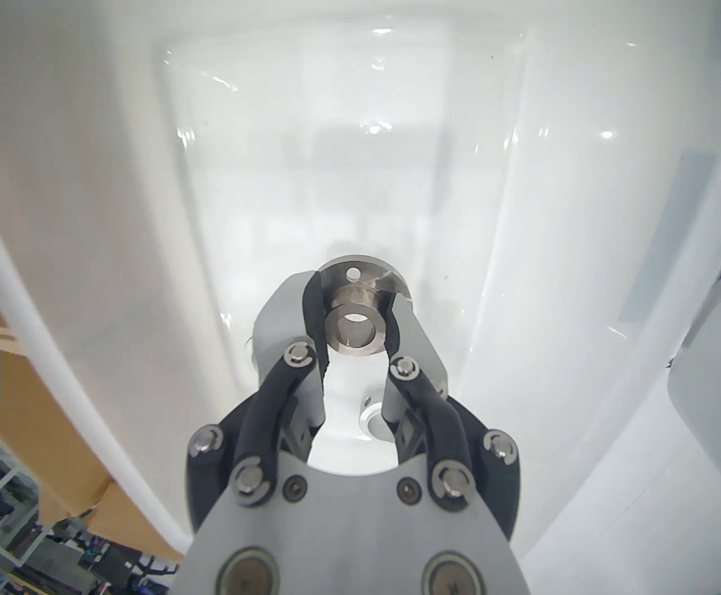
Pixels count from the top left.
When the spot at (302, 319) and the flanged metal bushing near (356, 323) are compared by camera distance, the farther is the flanged metal bushing near (356, 323).
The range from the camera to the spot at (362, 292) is 12cm.
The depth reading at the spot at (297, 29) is 11cm.
